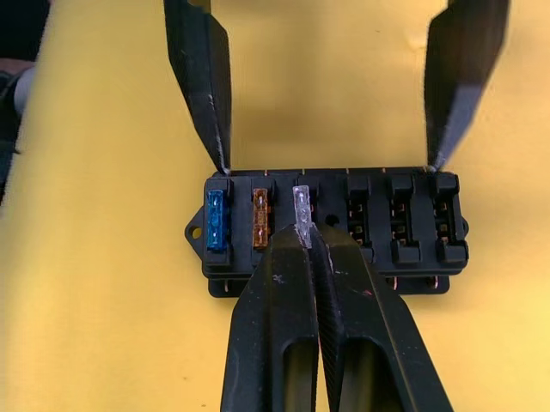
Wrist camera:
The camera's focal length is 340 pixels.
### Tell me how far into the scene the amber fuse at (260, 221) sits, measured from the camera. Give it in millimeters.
115 mm.

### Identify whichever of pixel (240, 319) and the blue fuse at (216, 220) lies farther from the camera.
The blue fuse at (216, 220).

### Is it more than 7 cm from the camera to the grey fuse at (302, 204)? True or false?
True.

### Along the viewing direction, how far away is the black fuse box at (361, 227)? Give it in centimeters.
11.9 cm.

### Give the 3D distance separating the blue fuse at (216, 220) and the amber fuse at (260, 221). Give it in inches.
0.6 in.

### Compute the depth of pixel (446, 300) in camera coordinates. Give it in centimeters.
13.6 cm.

